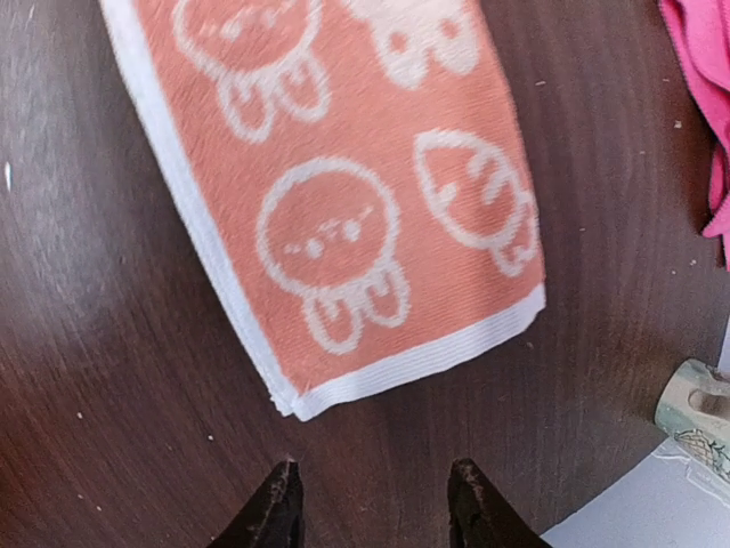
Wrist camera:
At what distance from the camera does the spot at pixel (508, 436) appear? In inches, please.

8.1 in

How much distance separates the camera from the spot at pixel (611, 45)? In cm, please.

15.9 cm

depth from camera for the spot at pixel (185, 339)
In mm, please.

134 mm

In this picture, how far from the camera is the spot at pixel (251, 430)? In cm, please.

15.3 cm

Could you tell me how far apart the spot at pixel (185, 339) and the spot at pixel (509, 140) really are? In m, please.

0.145 m

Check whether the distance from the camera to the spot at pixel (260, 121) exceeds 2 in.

yes

